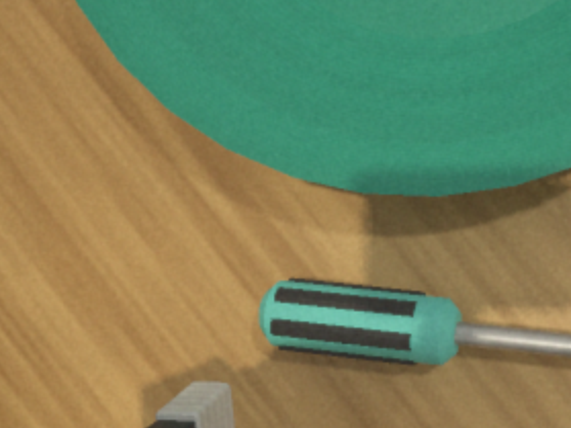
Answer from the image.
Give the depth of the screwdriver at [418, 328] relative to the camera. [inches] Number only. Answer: 6.8
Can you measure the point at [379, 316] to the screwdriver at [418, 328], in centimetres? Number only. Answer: 1.1
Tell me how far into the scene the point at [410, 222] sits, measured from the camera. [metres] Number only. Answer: 0.196
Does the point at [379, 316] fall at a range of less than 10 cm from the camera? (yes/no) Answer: no
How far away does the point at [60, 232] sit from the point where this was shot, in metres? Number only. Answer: 0.238
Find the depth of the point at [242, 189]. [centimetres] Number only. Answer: 21.6
